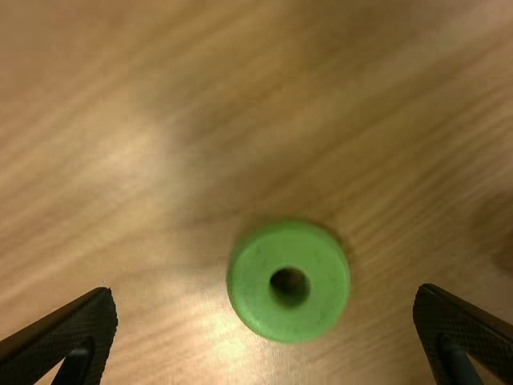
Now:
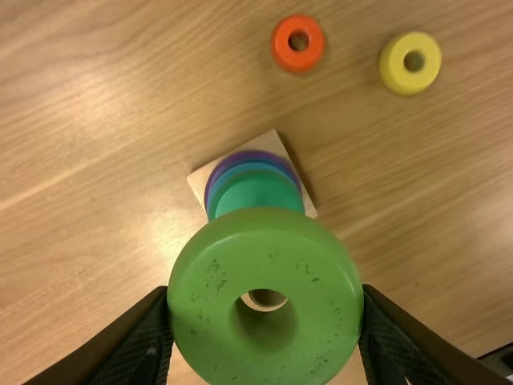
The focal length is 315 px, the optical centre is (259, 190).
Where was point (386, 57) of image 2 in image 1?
out of view
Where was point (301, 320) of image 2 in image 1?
moved
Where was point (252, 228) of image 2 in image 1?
moved
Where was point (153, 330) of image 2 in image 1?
on the gripper
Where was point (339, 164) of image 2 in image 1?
out of view
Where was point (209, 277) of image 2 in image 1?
moved
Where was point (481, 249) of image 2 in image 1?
out of view
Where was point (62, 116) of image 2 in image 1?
[145, 366]
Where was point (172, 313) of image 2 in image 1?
on the gripper
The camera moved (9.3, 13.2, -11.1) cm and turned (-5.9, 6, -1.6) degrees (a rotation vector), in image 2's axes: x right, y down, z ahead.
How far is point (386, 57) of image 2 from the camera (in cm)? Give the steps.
Same point in image 1: out of view, so can't triangulate
Depth ≈ 25.2 cm
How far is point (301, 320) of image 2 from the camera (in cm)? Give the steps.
Same point in image 1: it moved, so can't triangulate
Depth ≈ 7.7 cm
